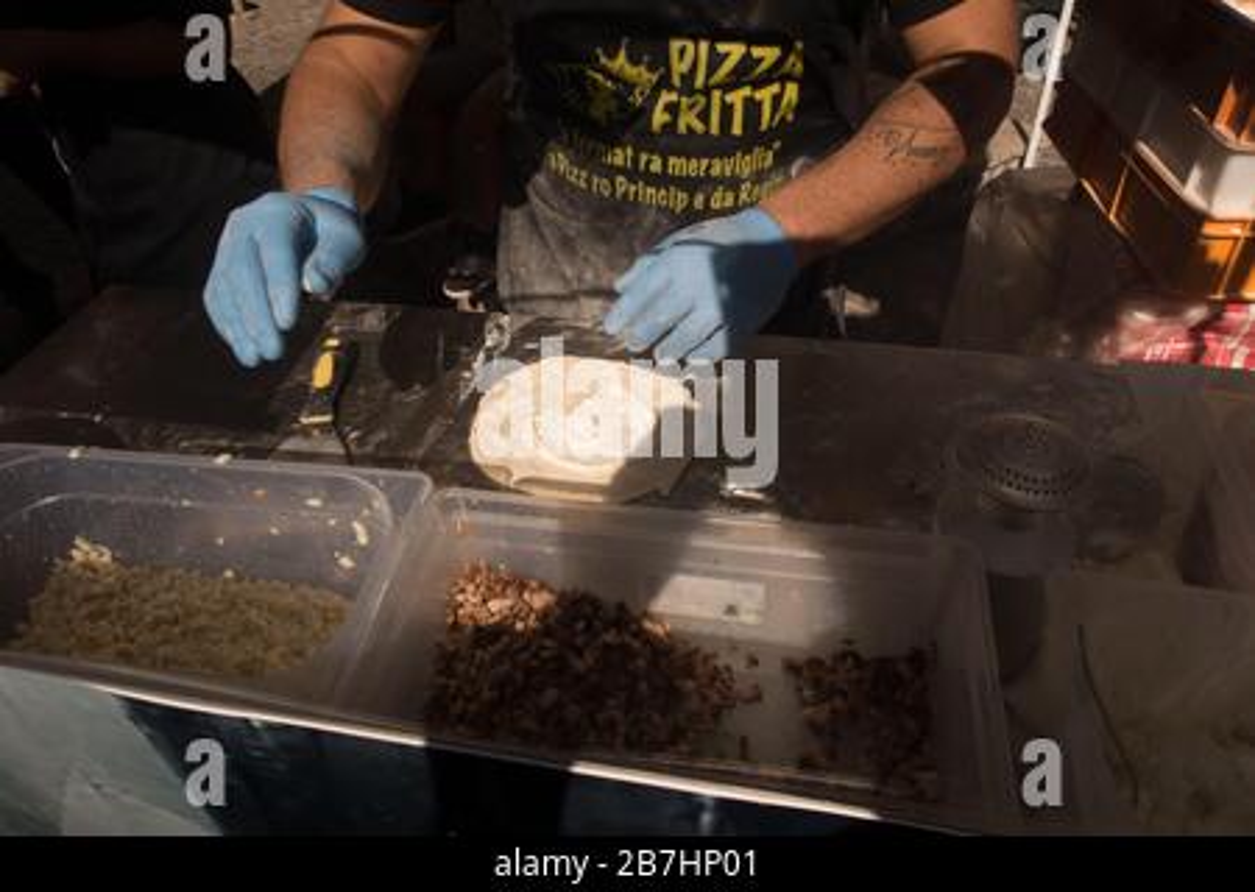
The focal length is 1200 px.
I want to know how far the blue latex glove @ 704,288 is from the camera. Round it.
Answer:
39 inches
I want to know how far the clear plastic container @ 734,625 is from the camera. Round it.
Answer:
38 inches
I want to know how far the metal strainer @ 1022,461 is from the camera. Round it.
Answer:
34 inches
